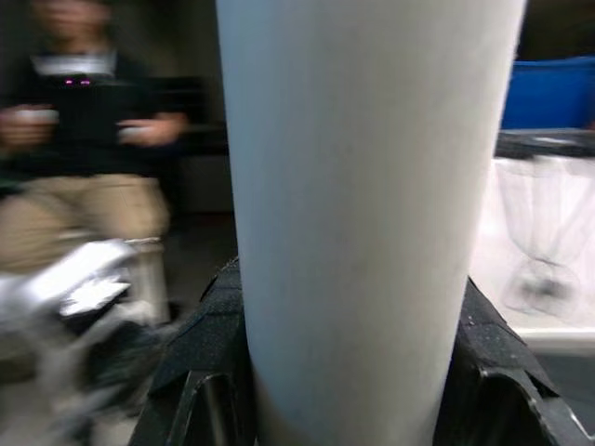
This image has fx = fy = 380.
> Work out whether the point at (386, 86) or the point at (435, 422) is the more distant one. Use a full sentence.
Between the point at (435, 422) and the point at (386, 86), the one that lies farther from the camera is the point at (435, 422).
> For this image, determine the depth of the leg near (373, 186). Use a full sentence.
The z-distance from the camera to the leg near (373, 186) is 1.9 in.
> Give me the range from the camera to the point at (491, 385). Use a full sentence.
The distance from the camera to the point at (491, 385) is 2.3 in.
